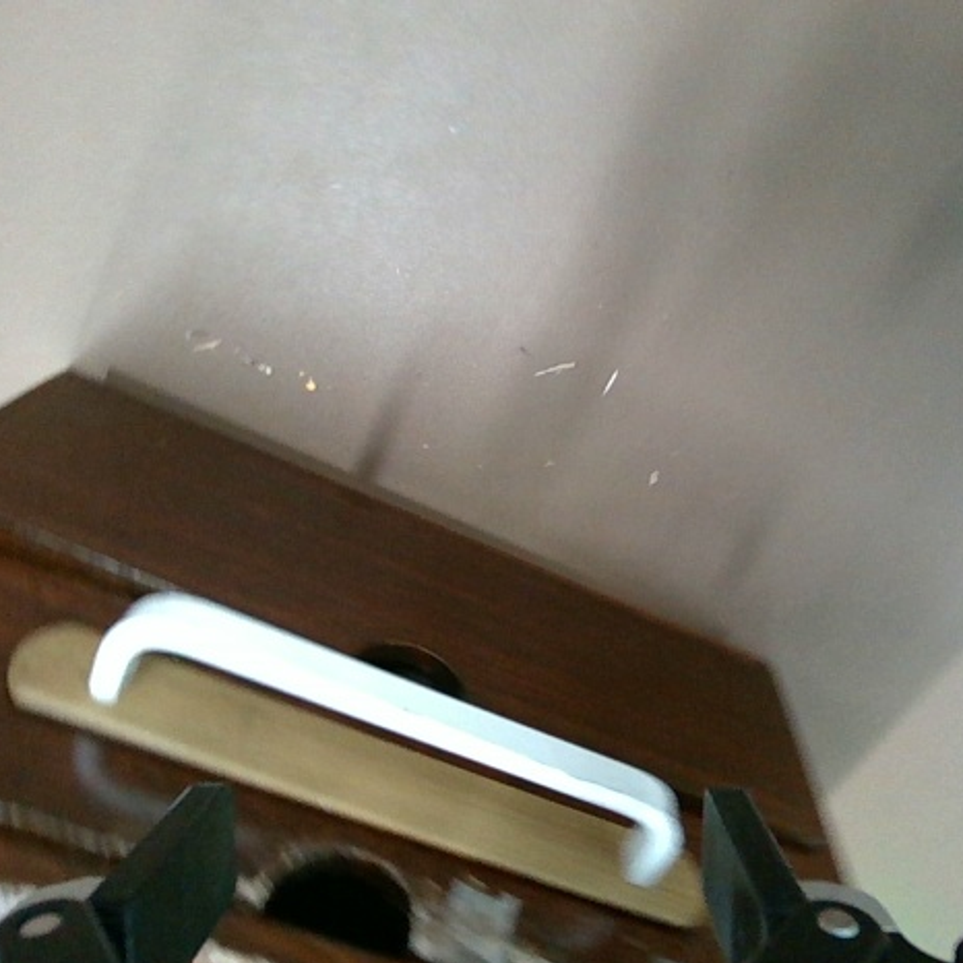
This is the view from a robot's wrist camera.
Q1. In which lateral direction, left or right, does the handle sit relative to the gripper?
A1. Left.

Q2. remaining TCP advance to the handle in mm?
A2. 36mm.

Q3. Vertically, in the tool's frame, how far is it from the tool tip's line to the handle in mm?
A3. 29mm up.

